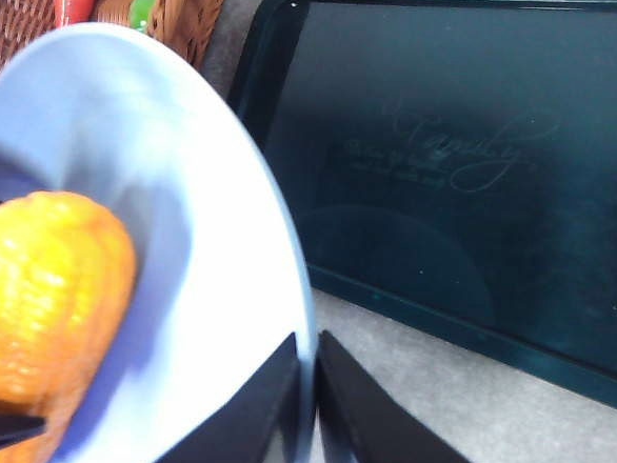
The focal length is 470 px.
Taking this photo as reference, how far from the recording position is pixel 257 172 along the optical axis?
0.103 m

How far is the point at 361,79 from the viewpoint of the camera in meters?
0.254

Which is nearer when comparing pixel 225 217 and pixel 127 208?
pixel 225 217

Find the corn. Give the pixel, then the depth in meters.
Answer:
(40, 295), 0.137 meters

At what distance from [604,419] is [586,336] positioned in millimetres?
31

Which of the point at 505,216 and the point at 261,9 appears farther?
the point at 261,9

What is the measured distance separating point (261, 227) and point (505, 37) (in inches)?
6.48

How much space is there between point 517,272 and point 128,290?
0.153 meters

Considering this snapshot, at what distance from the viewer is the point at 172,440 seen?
149mm

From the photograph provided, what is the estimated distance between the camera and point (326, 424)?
100 millimetres

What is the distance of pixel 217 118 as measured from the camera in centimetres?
12.2

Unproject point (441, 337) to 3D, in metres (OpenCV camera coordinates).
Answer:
(0.058, 0.046, 0.208)

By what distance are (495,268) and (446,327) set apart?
0.033m

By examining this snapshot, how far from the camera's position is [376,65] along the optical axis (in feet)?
0.824

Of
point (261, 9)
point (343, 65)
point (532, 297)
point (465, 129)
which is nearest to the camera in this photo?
point (532, 297)

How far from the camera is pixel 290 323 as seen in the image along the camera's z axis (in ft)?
0.398

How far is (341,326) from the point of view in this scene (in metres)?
0.237

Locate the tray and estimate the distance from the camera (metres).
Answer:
[468,160], 0.218 metres

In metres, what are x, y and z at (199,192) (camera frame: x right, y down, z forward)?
(-0.033, -0.012, 0.143)
